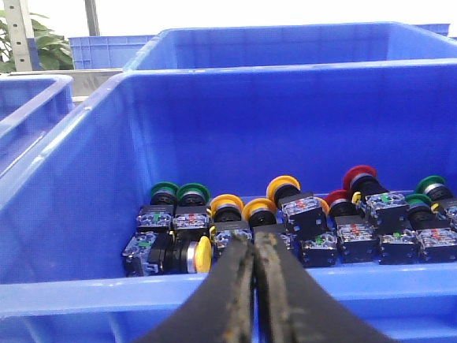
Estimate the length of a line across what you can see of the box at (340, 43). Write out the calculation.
Real span ≈ 43.3 cm
Opposite edges: (140, 50), (451, 40)
Span in pixels = √((451 - 140)² + (50 - 40)²) = 311 px
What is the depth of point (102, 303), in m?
0.144
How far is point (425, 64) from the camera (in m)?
0.412
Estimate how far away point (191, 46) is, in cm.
70.3
